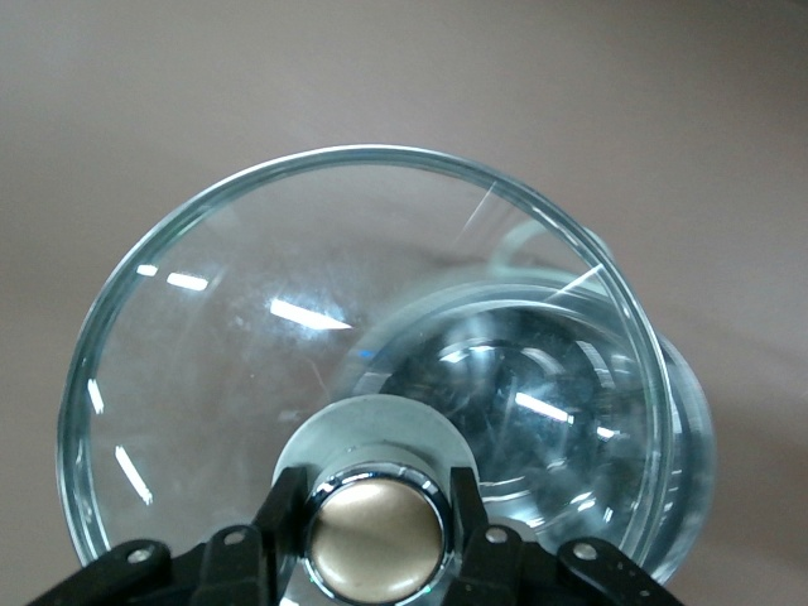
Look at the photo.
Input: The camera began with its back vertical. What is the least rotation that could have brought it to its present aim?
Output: 83 degrees.
